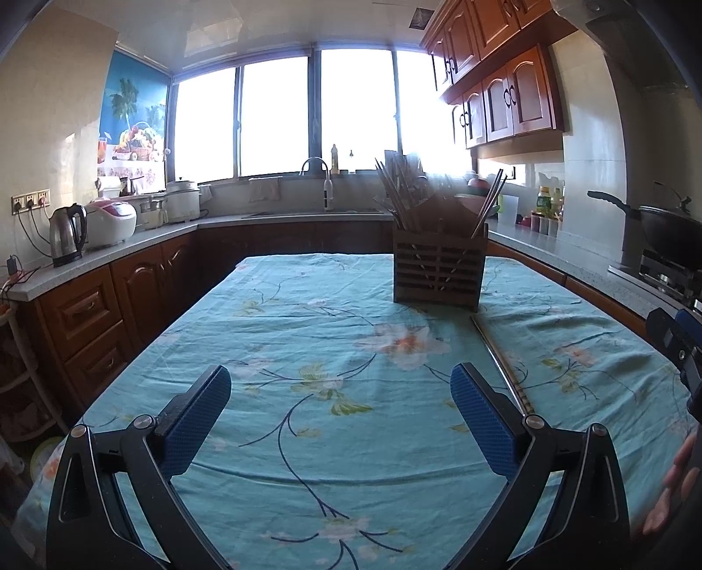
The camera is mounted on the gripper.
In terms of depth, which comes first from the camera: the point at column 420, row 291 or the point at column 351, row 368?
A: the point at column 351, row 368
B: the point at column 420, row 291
A
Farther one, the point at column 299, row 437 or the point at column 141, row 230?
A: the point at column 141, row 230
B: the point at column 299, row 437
A
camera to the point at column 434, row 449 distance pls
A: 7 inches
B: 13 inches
A
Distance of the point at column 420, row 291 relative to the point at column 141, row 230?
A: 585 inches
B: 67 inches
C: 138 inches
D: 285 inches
B
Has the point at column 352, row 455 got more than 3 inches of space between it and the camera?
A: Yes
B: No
A
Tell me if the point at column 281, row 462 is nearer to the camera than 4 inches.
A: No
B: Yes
A
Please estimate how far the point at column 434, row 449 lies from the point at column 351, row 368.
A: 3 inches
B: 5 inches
B
